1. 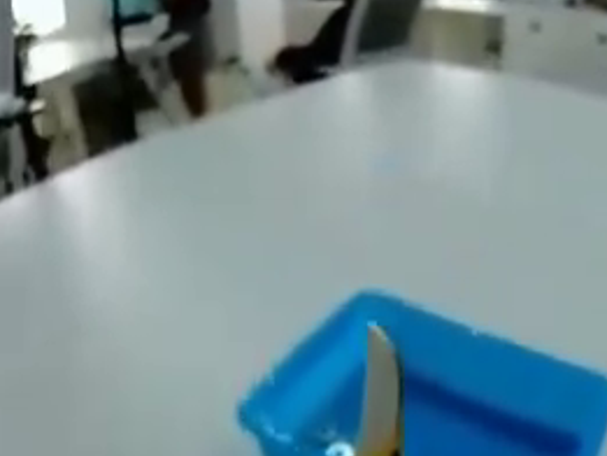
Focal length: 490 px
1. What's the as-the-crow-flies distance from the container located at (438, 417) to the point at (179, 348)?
Around 19.6 centimeters, point to point.
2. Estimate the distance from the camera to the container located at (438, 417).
The camera is 27.8 centimeters from the container located at (438, 417).
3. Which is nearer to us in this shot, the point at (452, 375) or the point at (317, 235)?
the point at (452, 375)
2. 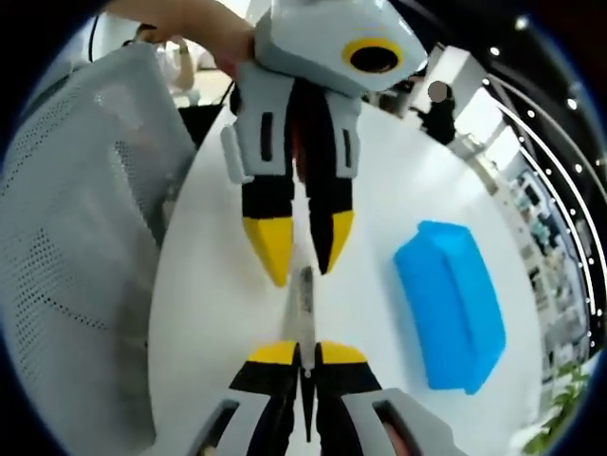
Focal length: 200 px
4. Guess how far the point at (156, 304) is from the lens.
Close to 10.9 centimeters.
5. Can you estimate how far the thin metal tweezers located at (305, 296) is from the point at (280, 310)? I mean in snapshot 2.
Close to 2.2 centimeters.
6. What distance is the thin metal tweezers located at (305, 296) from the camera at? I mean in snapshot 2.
About 14.5 centimeters.
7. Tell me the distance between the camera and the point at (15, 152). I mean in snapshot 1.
Its depth is about 168.9 centimeters.
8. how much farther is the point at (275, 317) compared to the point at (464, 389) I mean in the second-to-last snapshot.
Depth difference is 10.0 centimeters.
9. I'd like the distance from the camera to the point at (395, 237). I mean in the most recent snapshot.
It's about 22.4 centimeters away.
